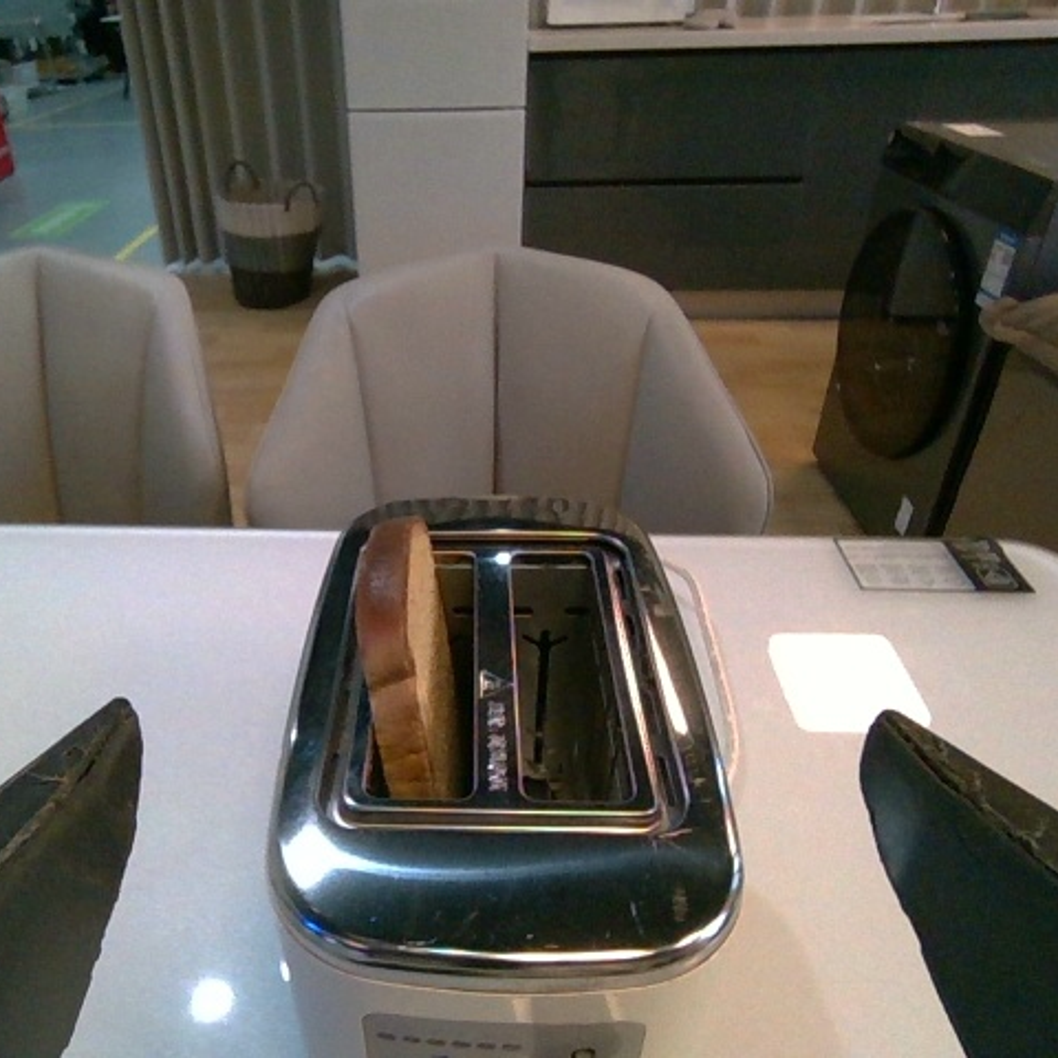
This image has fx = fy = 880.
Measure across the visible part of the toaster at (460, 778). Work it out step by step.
Actual span ≈ 15.4 cm
Edges: (278, 778), (726, 778)
Apparent span = 726 - 278 = 448 px
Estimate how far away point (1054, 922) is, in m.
0.073
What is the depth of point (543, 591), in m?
0.423
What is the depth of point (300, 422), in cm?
85.4
